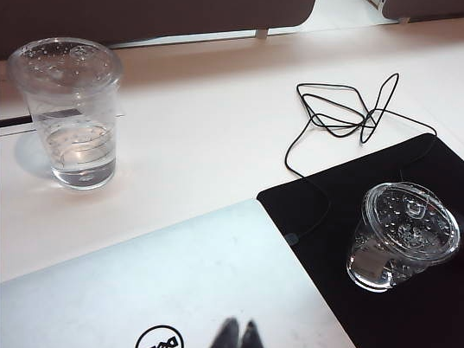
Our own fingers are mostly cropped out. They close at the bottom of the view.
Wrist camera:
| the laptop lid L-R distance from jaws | left 15 cm |
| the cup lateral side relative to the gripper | right |
